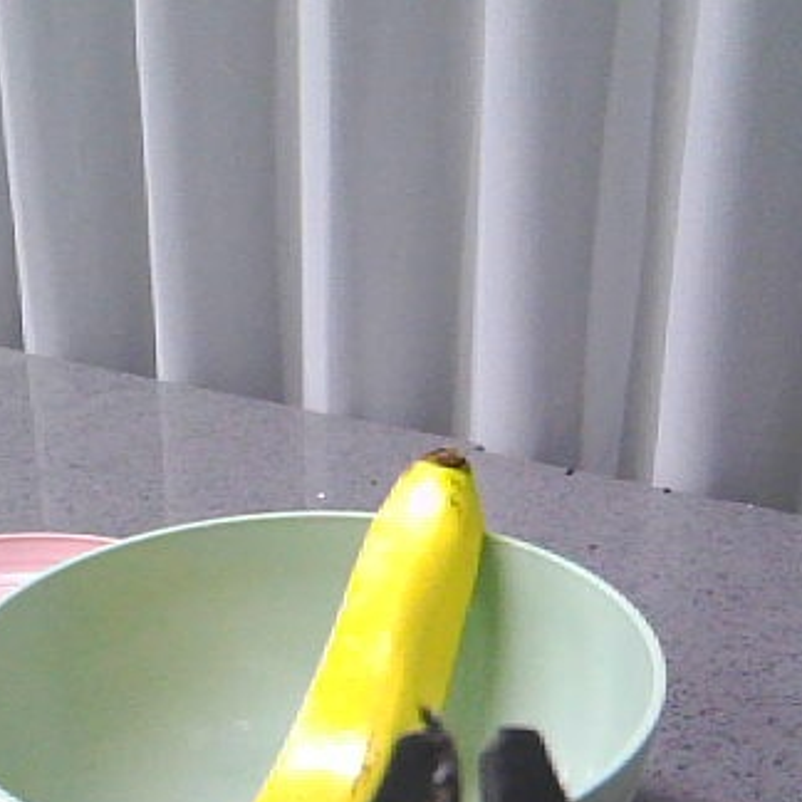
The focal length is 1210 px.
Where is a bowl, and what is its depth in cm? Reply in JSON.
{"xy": [117, 704], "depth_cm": 39.3}
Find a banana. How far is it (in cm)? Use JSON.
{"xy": [382, 679], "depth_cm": 35.4}
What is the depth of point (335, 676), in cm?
35.7
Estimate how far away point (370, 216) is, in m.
0.79
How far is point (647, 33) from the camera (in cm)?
68.6
